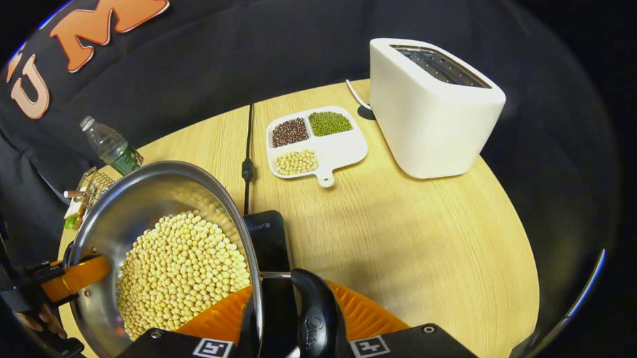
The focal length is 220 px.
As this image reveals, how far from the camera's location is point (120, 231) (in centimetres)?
16.9

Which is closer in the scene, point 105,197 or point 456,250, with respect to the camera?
point 105,197

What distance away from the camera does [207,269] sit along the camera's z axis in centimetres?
15.7

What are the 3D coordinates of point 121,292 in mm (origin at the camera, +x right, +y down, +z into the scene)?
(-217, 144, 134)

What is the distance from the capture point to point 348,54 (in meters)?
0.46

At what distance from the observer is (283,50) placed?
42.6cm

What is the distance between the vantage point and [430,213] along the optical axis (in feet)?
0.82

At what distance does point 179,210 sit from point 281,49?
0.46 m

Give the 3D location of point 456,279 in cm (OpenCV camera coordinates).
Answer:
(16.6, 12.5, 18.9)

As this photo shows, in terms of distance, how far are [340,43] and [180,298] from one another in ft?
1.95

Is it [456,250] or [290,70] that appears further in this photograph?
[290,70]

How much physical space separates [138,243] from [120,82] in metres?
0.53

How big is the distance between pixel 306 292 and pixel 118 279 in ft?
0.79

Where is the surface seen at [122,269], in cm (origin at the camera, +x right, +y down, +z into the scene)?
(-22.5, 11.8, 15.4)

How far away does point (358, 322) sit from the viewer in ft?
0.27

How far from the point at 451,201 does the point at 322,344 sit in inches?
10.29

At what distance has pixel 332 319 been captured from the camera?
0.280 ft

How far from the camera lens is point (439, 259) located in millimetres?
209

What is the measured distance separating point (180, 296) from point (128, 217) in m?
0.13

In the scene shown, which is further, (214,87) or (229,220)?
(214,87)

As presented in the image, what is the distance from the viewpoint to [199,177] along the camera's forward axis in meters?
0.15
